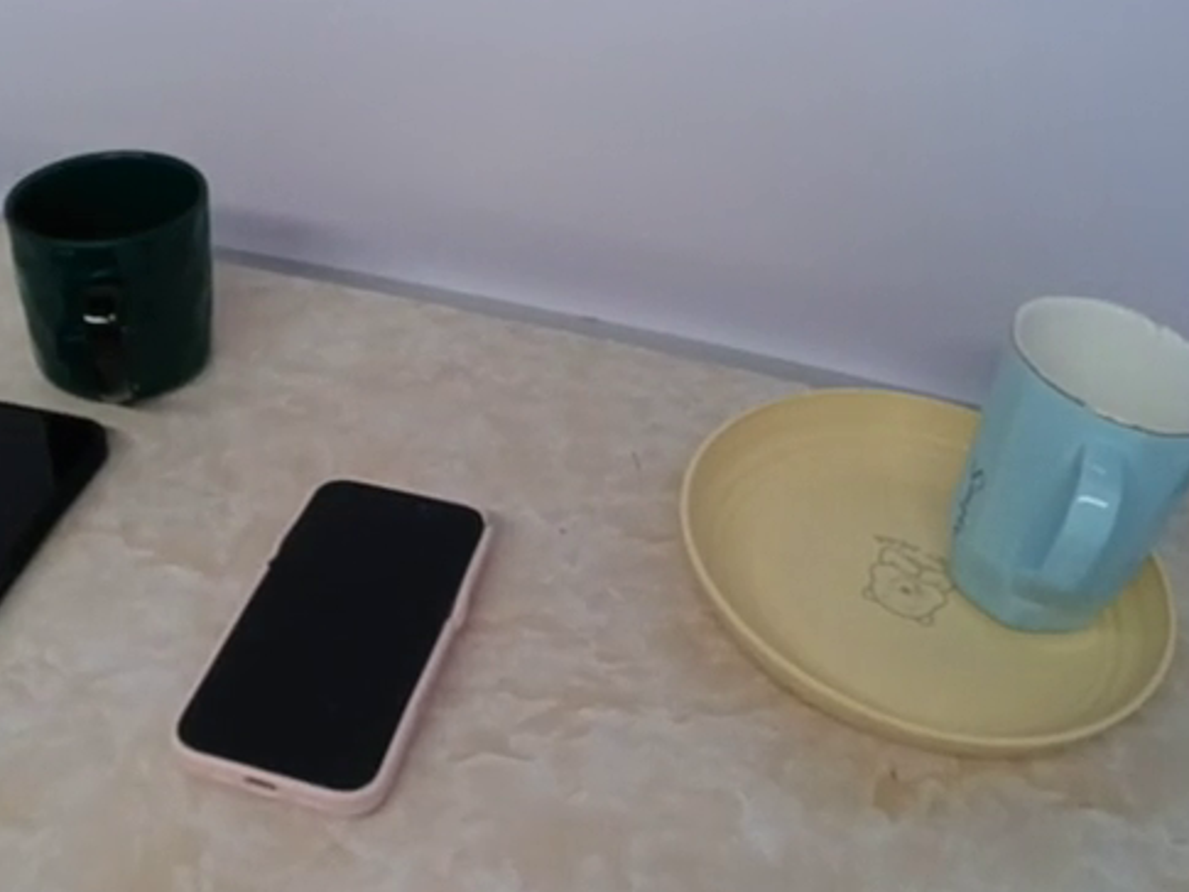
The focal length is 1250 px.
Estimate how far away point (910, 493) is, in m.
0.514
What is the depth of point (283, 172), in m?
0.637
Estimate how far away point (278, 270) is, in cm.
66.6
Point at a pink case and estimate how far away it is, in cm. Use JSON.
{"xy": [334, 635], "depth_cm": 43.9}
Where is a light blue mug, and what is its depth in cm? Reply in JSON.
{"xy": [1082, 466], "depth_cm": 37.6}
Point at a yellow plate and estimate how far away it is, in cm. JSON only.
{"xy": [829, 584], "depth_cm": 47.6}
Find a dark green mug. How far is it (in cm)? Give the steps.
Location: (106, 270)
Edge pixels: (18, 285), (211, 270)
Size in pixels = sqrt((211 - 18)^2 + (285 - 270)^2) = 194 px
Actual size: about 8.3 cm
Depth = focal length * actual size / size in pixels = 1250 * 8.3 / 194 = 53.5 cm
